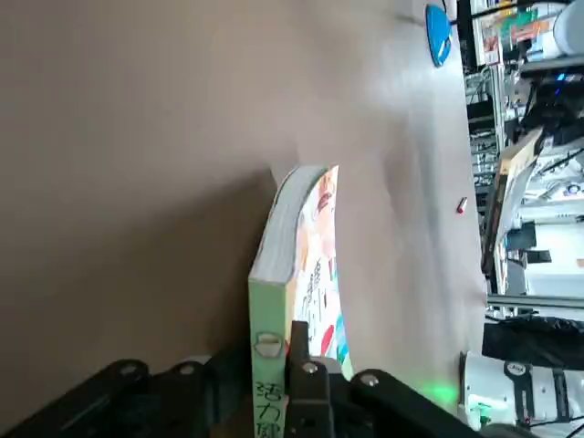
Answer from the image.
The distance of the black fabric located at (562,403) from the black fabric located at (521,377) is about 0.084 m.
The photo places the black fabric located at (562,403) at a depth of 0.782 m.
